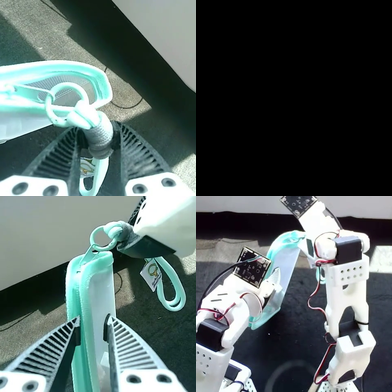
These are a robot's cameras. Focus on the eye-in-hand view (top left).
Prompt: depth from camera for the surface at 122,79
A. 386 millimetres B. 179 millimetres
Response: A.

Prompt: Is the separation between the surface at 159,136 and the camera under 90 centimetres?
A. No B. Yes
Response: B.

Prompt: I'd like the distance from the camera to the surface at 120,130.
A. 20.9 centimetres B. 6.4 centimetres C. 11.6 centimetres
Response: C.

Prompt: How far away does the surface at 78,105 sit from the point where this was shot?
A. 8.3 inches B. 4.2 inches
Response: B.

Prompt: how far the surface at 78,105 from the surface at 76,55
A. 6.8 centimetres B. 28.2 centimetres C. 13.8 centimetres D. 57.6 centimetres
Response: B.

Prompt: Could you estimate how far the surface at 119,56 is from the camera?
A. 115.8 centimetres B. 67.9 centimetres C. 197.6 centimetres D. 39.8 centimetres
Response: D.

